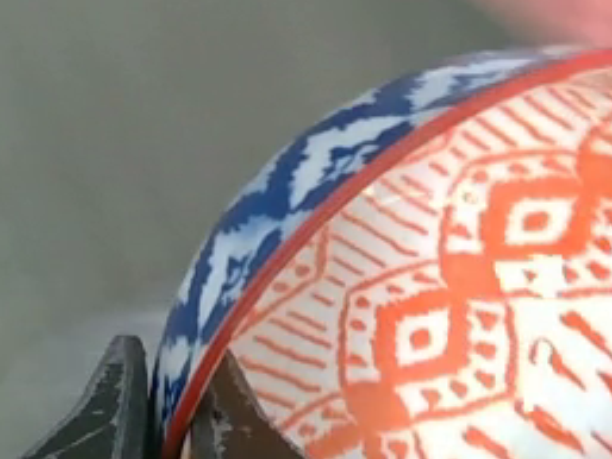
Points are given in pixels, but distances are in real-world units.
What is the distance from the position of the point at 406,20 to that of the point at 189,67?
2.79 inches

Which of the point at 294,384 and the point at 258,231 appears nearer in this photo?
the point at 258,231

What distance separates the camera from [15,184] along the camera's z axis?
1.071 ft

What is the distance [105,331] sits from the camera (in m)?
0.329

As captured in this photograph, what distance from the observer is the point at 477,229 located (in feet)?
0.532

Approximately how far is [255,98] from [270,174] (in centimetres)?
17.7

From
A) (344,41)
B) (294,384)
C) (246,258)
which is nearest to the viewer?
(246,258)

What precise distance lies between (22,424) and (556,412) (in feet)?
0.767

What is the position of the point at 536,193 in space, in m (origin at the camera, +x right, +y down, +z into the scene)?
(0.038, -0.006, 0.161)

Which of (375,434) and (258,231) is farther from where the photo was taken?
(375,434)

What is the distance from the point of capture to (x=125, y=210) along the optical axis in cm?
31.8

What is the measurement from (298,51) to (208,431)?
8.19 inches

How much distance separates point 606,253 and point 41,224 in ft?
0.714

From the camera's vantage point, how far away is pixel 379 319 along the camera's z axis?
0.162m

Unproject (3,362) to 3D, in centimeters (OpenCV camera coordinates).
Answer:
(-11.4, 5.0, 34.1)

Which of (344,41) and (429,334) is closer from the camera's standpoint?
(429,334)

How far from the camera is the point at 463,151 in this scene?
155 mm

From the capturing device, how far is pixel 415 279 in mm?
163

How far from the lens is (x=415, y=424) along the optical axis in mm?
166

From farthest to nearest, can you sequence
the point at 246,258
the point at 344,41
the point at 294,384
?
the point at 344,41
the point at 294,384
the point at 246,258

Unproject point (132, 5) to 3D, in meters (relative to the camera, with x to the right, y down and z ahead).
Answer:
(-0.058, -0.074, 0.304)

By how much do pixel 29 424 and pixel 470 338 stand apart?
0.745 ft

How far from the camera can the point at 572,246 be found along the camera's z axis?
0.542 ft
